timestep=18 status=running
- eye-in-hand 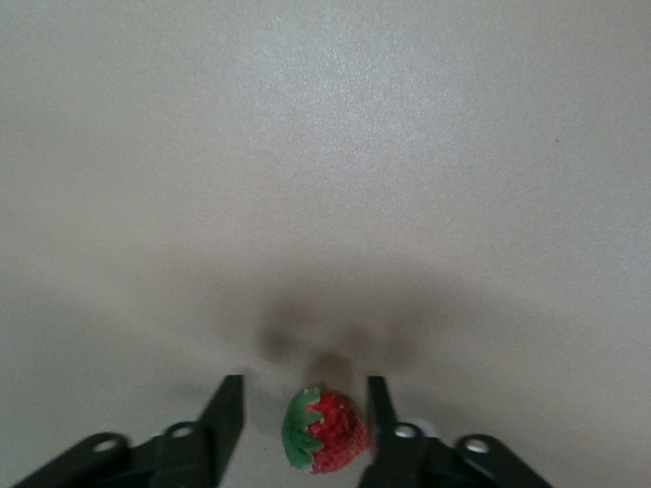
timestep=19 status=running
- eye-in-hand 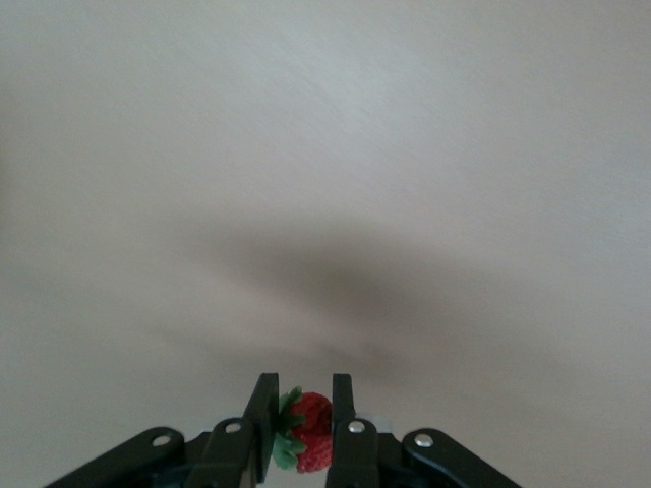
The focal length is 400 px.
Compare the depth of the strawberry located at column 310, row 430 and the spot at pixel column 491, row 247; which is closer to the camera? Closer: the strawberry located at column 310, row 430
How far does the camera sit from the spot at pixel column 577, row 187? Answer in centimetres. 22.6cm from the camera.
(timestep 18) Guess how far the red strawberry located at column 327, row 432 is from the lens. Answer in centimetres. Roughly 14.9cm from the viewpoint.
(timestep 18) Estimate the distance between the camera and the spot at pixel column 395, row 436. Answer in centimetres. Roughly 11.3cm from the viewpoint.
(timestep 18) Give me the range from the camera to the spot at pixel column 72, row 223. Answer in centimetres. 16.4cm, roughly.
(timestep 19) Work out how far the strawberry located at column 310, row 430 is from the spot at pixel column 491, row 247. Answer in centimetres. Roughly 15.2cm in a straight line.
